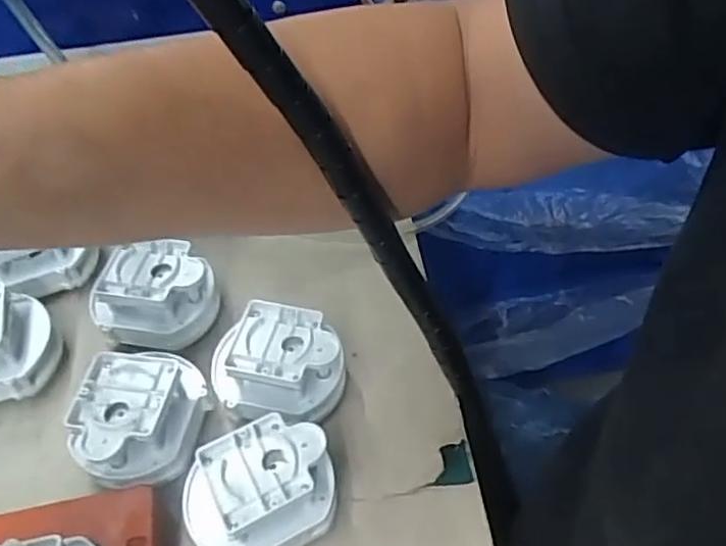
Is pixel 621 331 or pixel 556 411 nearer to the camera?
pixel 556 411

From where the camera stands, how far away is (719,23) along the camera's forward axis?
210mm

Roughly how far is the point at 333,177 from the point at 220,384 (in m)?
0.16

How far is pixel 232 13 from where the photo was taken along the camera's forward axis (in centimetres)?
20.1

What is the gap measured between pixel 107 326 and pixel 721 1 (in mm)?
341

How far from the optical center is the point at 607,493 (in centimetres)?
27.2

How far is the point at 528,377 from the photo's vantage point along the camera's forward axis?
0.99 m

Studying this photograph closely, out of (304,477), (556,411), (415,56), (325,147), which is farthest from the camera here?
(556,411)

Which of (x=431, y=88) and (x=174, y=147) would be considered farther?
(x=431, y=88)

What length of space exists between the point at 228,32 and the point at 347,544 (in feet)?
0.82

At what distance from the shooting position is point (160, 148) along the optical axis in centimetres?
20.9

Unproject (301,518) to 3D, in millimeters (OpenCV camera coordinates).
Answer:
(-29, 116, 324)

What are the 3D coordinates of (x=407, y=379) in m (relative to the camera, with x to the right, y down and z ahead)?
(0.026, 0.060, 0.385)

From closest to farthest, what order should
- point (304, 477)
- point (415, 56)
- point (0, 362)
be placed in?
1. point (415, 56)
2. point (304, 477)
3. point (0, 362)

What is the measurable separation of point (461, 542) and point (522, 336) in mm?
657

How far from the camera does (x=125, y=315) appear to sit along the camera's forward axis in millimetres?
397

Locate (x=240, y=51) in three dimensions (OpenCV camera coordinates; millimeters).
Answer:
(-38, -68, 208)

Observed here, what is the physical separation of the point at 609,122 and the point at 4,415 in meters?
0.35

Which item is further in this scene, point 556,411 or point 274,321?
point 556,411

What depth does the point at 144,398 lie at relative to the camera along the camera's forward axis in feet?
1.13

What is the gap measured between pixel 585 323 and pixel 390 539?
713 mm

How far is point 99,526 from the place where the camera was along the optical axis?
1.063ft

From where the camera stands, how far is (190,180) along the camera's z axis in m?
0.23
